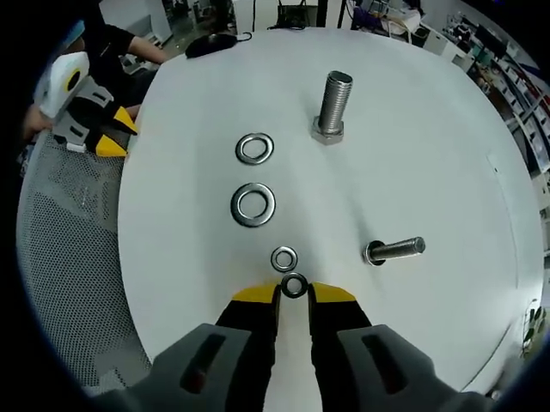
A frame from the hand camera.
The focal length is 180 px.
The thin stud at x=395, y=250 and the small washer at x=294, y=285: which is further from the camera?
The small washer

Work out how far the thin stud at x=395, y=250 is from pixel x=138, y=176.
Around 0.249 m

From this vantage point, how far off is pixel x=191, y=175?
Around 0.152 m

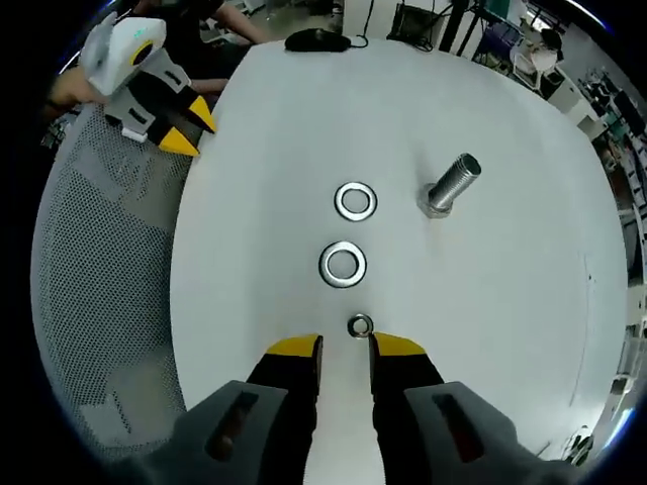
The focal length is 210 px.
The table at x=485, y=302 and the upright stud at x=451, y=186: which is further from the camera?
The table

Work out how far the table at x=485, y=302 is from the upright stud at x=451, y=186.
Around 0.111 m

From this vantage point, how far off is pixel x=253, y=146?
Around 0.192 m

